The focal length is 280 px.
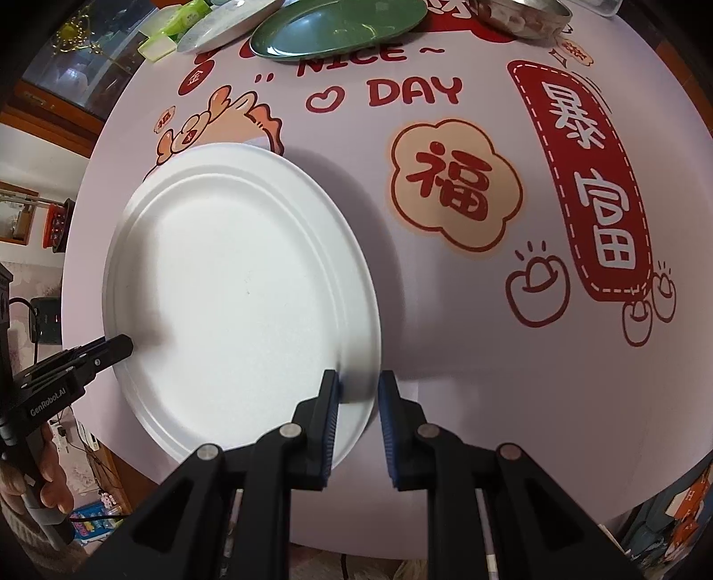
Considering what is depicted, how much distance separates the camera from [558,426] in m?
0.122

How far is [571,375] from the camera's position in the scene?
0.122 metres

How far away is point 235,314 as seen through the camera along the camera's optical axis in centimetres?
14.8

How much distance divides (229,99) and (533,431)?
1.163 feet

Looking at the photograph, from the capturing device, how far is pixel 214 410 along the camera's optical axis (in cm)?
15.5

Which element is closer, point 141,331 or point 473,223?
point 473,223

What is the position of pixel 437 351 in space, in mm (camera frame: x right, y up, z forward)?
(43, -23, 139)

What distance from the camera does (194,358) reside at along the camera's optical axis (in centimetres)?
15.7

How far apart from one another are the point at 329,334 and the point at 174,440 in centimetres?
15.7

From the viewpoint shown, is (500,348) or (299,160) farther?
(299,160)

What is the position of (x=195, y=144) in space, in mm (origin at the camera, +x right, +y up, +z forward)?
(-147, 147, 182)

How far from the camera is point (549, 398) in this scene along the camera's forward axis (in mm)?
124

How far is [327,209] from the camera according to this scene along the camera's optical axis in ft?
0.392

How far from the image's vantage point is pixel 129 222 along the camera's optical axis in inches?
5.47

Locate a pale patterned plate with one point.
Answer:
(227, 22)

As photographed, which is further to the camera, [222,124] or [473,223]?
[222,124]

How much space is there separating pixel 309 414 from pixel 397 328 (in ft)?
0.232

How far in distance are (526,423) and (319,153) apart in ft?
0.692
